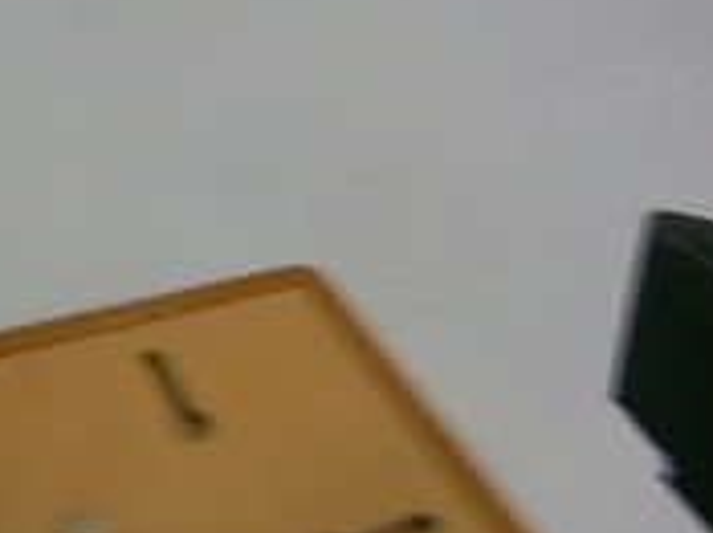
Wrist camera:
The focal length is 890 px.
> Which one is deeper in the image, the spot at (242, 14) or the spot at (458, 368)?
the spot at (242, 14)
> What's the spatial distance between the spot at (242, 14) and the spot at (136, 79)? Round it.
about 9 centimeters
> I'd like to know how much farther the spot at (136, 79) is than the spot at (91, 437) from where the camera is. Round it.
about 16 centimeters
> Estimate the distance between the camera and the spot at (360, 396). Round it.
about 22 centimeters
